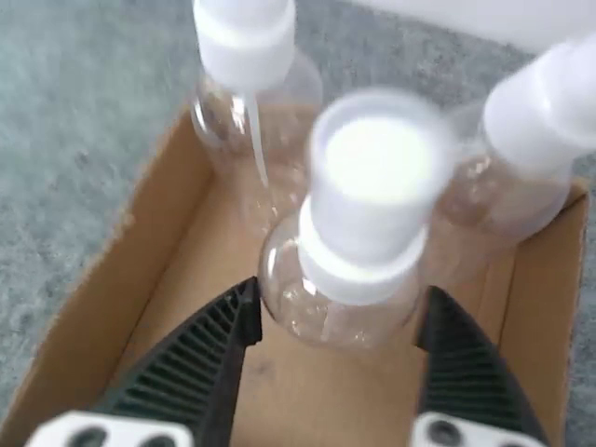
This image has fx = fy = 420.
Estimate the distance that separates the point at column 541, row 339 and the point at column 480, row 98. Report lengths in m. about 0.15 m
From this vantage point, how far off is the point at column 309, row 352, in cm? about 19 cm
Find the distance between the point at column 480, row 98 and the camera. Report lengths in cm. about 24 cm
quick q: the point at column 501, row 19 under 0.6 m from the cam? yes
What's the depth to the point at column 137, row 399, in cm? about 8 cm
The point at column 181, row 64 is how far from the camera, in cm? about 25 cm
